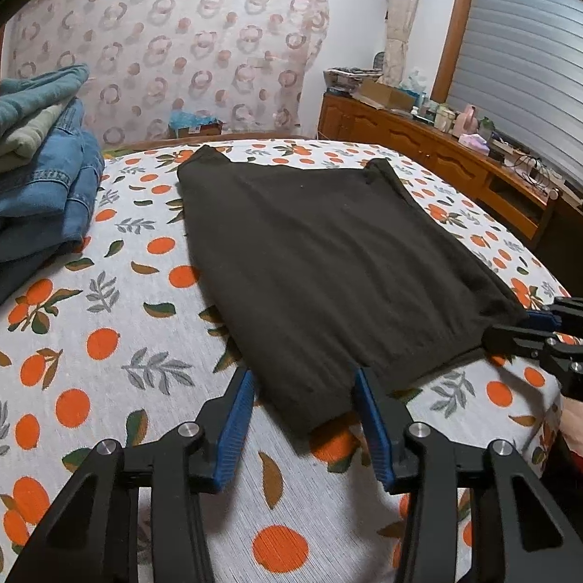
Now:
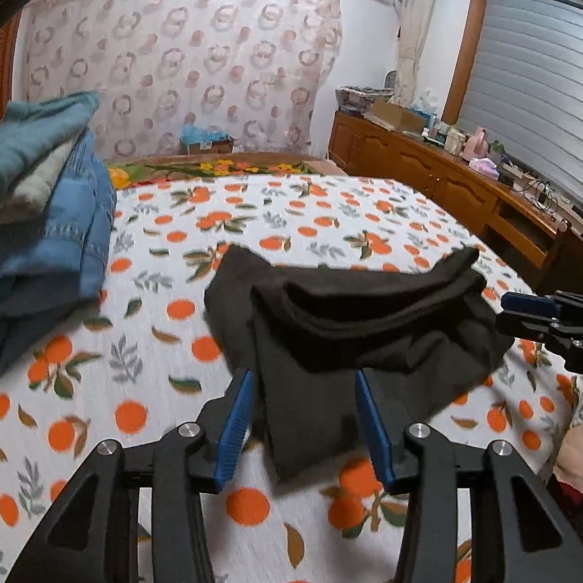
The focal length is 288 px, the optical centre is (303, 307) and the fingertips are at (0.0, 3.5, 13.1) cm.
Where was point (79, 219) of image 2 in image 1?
[66, 166]
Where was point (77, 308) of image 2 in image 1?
[60, 254]
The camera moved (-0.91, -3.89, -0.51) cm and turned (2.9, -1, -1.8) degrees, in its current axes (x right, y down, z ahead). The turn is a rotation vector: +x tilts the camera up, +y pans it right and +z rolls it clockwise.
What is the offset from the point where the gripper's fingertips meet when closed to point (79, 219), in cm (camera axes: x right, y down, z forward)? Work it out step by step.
In image 1: (66, 166)
Lens distortion: too large to triangulate
Depth by eye ≈ 15.1 cm
Right of the camera ≈ -16.0 cm
Down from the camera ≈ -6.3 cm
From the fingertips = (right, down, depth) − fingertips = (-16.0, -6.3, 15.1) − (0.0, 3.5, 13.1) = (-16.0, -9.8, 2.0) cm
Between the fingers? no
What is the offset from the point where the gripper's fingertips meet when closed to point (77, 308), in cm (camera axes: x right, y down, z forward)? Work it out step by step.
In image 1: (60, 254)
Lens distortion: too large to triangulate
Depth by eye ≈ 16.8 cm
Right of the camera ≈ -17.1 cm
Down from the camera ≈ 0.1 cm
From the fingertips = (right, down, depth) − fingertips = (-17.1, 0.1, 16.8) − (0.0, 3.5, 13.1) = (-17.1, -3.4, 3.7) cm
Between the fingers? no
